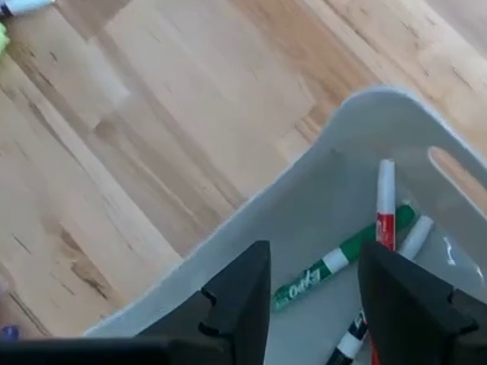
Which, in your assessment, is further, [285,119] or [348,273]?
[285,119]

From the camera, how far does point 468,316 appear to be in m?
0.059

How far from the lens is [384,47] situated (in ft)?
0.775

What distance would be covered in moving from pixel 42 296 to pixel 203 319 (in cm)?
22.6

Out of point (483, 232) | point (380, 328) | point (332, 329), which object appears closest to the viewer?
point (380, 328)

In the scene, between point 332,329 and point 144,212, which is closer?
point 332,329

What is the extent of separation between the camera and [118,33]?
0.870 ft

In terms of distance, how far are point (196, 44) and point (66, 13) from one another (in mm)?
93

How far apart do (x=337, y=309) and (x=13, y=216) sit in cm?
21.1

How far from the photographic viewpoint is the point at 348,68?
238 millimetres

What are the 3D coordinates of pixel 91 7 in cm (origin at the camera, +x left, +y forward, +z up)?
(10.1, 27.0, 11.7)

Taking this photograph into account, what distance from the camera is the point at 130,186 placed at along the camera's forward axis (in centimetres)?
25.0

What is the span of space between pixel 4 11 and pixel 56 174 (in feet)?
0.380

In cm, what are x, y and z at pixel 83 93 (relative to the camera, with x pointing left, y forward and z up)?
(10.4, 26.3, 5.8)

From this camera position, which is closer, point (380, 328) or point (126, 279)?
point (380, 328)

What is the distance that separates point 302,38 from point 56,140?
171 mm

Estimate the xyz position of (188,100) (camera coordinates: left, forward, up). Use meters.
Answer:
(0.034, 0.252, 0.052)

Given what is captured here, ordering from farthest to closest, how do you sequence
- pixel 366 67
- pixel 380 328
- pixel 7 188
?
pixel 7 188 > pixel 366 67 > pixel 380 328

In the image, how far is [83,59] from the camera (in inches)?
10.49

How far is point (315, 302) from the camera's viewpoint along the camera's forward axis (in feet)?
0.722

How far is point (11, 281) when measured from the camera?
0.254 m

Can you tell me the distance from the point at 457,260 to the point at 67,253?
23.6 cm

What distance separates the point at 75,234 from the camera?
0.252 m
